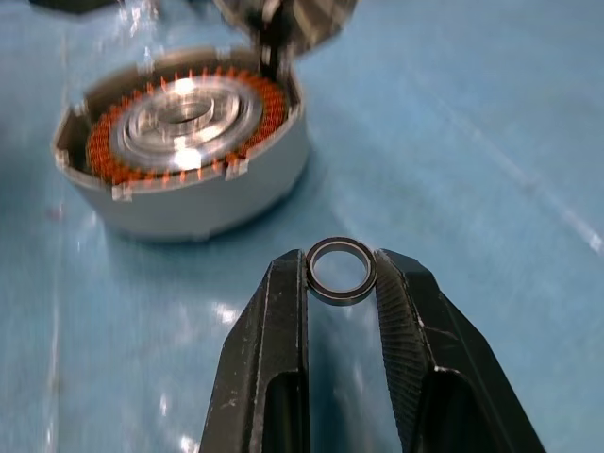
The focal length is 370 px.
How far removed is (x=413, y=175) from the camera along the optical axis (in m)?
0.159

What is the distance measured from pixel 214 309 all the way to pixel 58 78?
21.7 centimetres

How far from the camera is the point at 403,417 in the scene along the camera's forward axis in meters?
0.071

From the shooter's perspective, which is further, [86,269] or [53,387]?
[86,269]

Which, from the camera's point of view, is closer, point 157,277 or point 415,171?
point 157,277

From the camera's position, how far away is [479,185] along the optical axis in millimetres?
152

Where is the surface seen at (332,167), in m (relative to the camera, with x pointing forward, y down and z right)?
(0.165, -0.026, 0.015)

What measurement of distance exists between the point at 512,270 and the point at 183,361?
11.2 centimetres

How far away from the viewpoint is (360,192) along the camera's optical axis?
15.5 centimetres

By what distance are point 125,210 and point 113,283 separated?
0.095 feet

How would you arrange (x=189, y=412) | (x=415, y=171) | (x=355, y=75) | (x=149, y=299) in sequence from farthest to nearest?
1. (x=355, y=75)
2. (x=415, y=171)
3. (x=149, y=299)
4. (x=189, y=412)

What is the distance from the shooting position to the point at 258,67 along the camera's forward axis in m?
0.160

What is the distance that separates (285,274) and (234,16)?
0.374 ft

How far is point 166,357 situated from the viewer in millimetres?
117

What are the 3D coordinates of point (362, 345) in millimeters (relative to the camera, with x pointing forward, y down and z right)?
(111, 35, 19)

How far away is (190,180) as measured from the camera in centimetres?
12.2

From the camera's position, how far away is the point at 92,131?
15.7cm
